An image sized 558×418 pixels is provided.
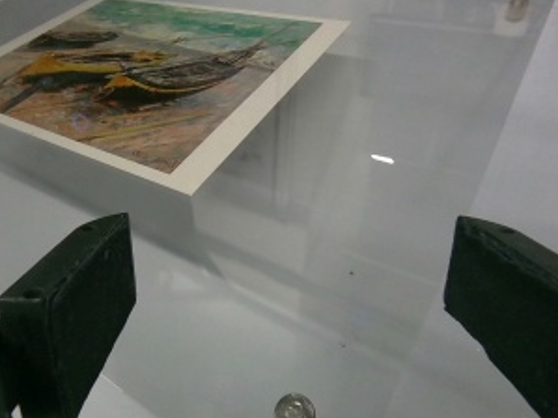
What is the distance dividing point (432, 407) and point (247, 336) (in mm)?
66

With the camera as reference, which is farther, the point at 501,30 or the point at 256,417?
the point at 501,30

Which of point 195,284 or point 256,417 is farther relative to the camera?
point 195,284

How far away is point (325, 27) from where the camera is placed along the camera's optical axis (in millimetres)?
200

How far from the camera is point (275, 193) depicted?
18.5 cm

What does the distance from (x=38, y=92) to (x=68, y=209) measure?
0.060 metres

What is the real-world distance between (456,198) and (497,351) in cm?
9.2

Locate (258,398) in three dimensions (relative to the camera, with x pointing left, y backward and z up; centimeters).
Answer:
(0.7, -14.2, -6.7)

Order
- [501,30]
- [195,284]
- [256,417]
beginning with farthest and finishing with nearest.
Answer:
1. [501,30]
2. [195,284]
3. [256,417]

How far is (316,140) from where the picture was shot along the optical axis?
194 millimetres

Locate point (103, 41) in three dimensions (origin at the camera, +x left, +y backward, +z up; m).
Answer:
(0.094, -0.211, 0.089)

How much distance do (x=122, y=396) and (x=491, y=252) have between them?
0.138m

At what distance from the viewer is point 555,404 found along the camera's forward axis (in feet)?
0.232

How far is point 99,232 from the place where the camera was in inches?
3.30

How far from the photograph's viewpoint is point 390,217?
0.548 ft

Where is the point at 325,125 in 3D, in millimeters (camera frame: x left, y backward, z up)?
(-22, -198, 40)

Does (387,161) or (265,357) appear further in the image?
(387,161)

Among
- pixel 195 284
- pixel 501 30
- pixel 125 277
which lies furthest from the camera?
pixel 501 30

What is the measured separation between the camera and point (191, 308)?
0.164 m

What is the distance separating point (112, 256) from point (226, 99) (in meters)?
0.097

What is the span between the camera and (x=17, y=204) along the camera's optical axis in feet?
0.709

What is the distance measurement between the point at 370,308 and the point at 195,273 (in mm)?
73

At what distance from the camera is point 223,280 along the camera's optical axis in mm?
168
